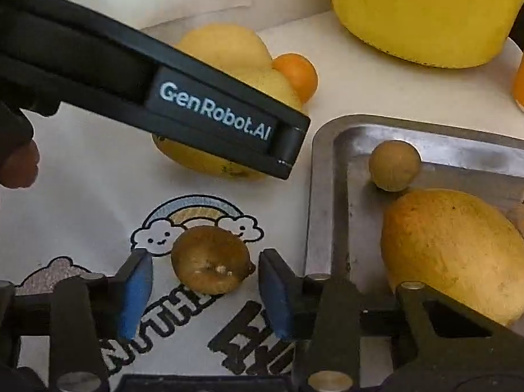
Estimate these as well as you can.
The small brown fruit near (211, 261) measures 2.8 cm across.
